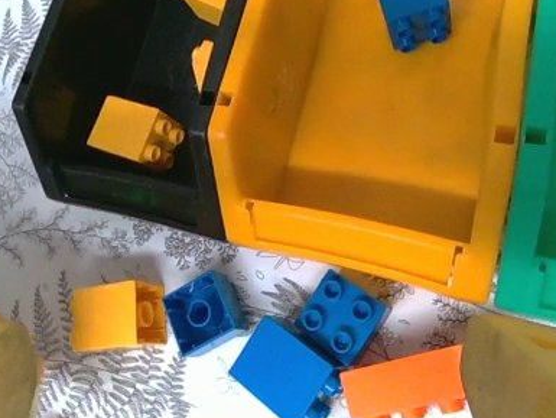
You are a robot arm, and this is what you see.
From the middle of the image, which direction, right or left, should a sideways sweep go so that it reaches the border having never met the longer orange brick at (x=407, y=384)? Left.
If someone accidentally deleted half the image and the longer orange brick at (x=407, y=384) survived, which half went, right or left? Left.
